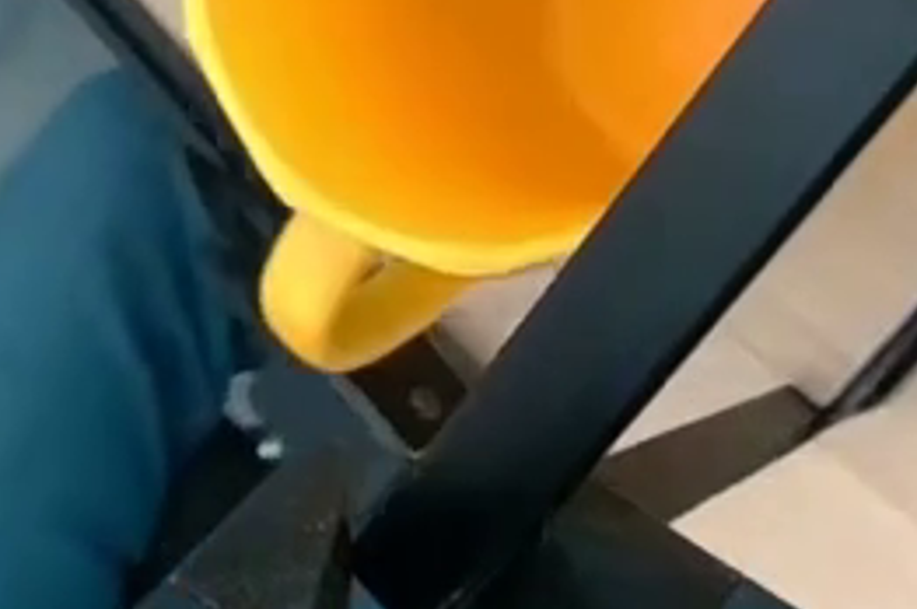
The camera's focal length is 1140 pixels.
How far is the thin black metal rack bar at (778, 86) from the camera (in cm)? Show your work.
Real size ≈ 1.1 cm
Opposite edges: (732, 49), (860, 153)
Size in pixels = √((860 - 732)² + (153 - 49)²) = 165 px
Distance = focal length × real size / size in pixels = 1140 × 1.1 / 165 = 7.6 cm
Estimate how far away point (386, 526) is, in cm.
9.6
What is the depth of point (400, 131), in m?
0.14
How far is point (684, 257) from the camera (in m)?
0.08
